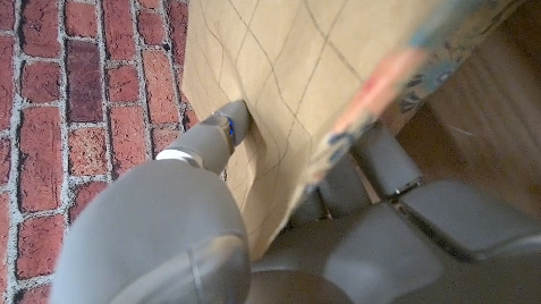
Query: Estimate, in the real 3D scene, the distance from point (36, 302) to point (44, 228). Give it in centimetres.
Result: Going straight from point (36, 302) to point (44, 228) covers 9.9 cm.
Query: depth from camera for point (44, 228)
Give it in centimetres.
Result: From the lens, point (44, 228) is about 40.7 cm away.
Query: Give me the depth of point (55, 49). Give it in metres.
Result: In this image, the depth of point (55, 49) is roughly 0.515 m.
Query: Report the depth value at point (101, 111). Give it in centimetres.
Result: In camera coordinates, point (101, 111) has a depth of 50.1 cm.
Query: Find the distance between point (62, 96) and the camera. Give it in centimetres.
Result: From the viewpoint of this photo, point (62, 96) is 48.7 cm away.
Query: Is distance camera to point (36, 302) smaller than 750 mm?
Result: yep
